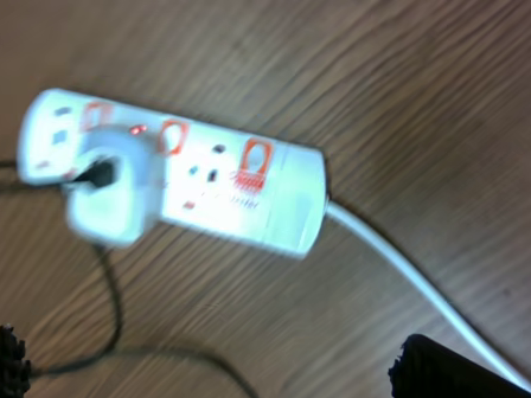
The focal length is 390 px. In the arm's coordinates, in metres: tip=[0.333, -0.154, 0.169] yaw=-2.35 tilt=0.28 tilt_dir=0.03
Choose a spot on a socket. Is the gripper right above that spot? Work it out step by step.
Socket: at (243, 178)
Spot straight below the gripper: (267, 213)
Error right in the picture ≈ -0.015 m
Error up in the picture ≈ 0.021 m
Picture right, in the arm's axes = (cos(yaw), sin(yaw)) = (cos(-2.35), sin(-2.35)) = (-0.703, -0.711)
Picture up, in the arm's axes = (-sin(yaw), cos(yaw)) = (0.711, -0.703)
Move = error right × picture right + error up × picture up = -0.015 × (-0.703, -0.711) + 0.021 × (0.711, -0.703) = (0.025, -0.004) m
New position = tip + move = (0.333, -0.154) + (0.025, -0.004) = (0.358, -0.158) m
Distance to move = √(0.025² + (-0.004)²) = 0.025 m
Lined up (within 0.02 m)? 0.025 ≥ 0.02, so no
